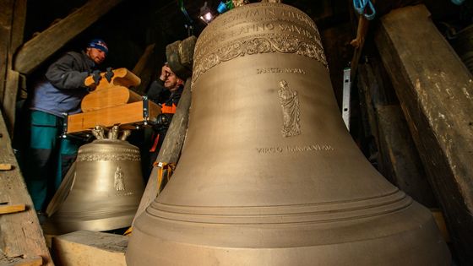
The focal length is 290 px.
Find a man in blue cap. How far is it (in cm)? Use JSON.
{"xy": [51, 118], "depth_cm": 251.9}
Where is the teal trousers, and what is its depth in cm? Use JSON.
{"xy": [46, 157], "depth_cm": 250.9}
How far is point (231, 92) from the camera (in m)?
1.108
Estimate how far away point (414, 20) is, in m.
1.542
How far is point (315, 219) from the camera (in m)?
0.812
